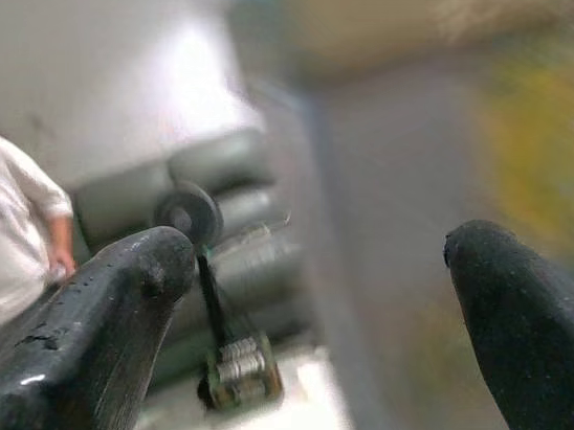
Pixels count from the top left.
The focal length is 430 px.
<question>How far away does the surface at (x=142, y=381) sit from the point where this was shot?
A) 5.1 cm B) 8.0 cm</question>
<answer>B</answer>
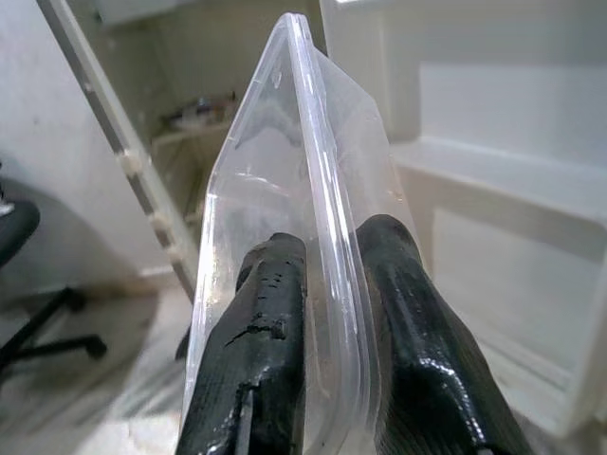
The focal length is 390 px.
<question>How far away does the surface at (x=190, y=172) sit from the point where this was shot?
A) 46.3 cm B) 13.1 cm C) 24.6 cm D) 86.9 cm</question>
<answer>D</answer>
